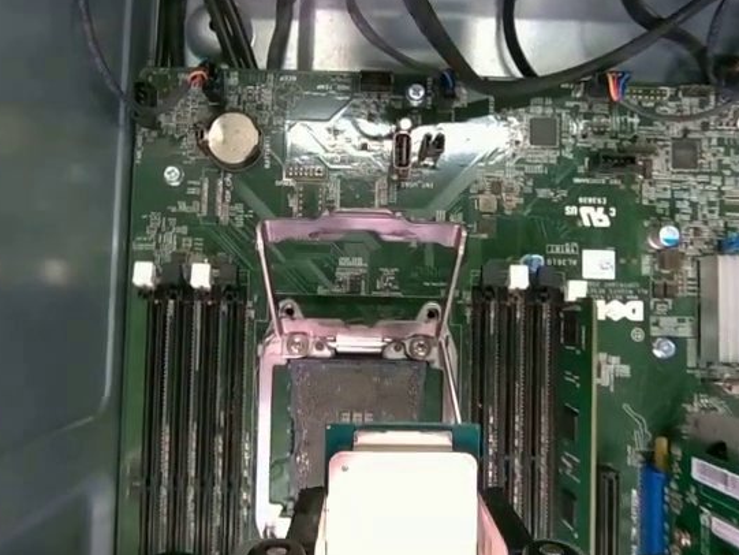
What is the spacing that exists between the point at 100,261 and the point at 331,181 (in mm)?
91

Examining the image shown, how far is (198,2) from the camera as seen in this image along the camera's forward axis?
0.234m

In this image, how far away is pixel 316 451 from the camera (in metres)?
0.203

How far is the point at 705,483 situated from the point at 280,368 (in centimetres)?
15.2

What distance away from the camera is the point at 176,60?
23.0 cm

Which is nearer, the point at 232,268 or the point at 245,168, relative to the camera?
the point at 232,268

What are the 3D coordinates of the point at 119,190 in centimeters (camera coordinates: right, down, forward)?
(-9.6, -3.3, 20.7)

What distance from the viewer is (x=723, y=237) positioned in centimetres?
21.7

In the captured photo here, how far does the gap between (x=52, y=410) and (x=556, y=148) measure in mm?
204

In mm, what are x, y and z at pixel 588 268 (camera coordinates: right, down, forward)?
(87, -4, 215)

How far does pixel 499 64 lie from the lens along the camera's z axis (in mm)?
234

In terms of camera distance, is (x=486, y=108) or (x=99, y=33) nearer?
(x=99, y=33)

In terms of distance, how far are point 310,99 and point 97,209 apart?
3.57 inches

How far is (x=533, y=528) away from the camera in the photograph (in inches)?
8.10

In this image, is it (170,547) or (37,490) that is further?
(170,547)

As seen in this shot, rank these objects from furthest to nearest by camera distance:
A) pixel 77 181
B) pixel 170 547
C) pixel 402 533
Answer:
pixel 170 547 → pixel 77 181 → pixel 402 533

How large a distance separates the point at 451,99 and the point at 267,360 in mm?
125

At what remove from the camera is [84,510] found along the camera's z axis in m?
0.188

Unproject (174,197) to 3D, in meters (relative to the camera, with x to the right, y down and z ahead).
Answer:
(-0.077, -0.031, 0.213)

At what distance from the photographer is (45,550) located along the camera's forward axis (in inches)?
6.49

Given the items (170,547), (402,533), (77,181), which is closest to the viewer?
(402,533)

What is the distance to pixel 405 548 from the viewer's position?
0.150 m

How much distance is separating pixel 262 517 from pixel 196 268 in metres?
0.098
